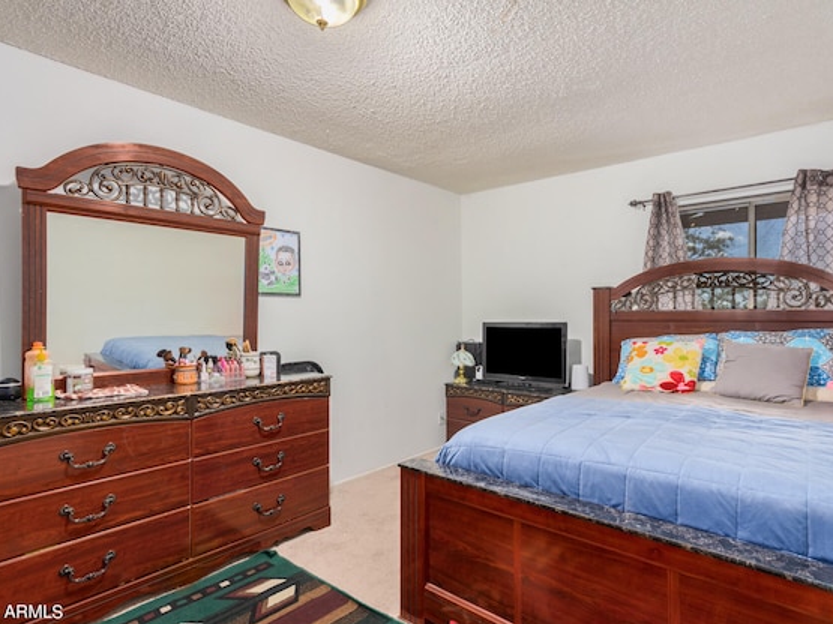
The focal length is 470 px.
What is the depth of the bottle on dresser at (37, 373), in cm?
199.7
